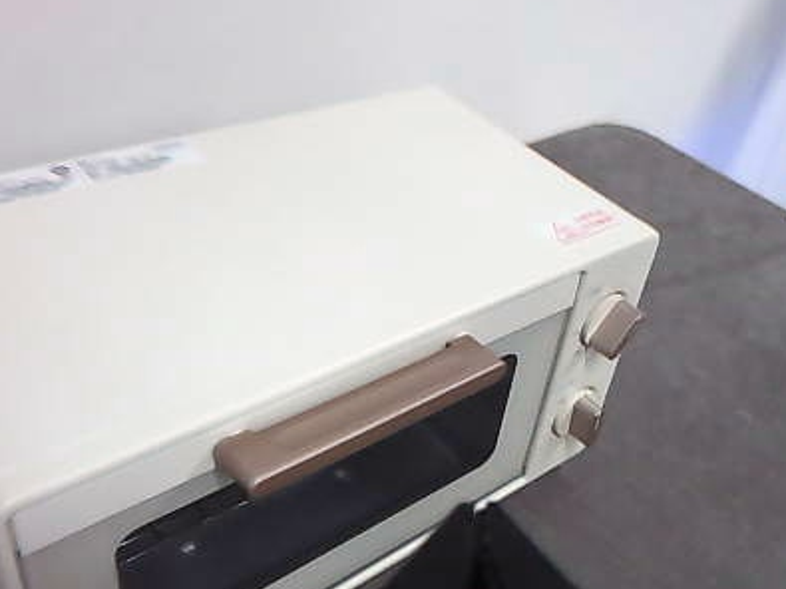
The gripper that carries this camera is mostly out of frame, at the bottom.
How far from the camera would you say the oven at x=241, y=301 is? (Unit: inches) Just the number. -> 15.8
Where's the oven at x=241, y=301 relative to the claw, left or right? -> left
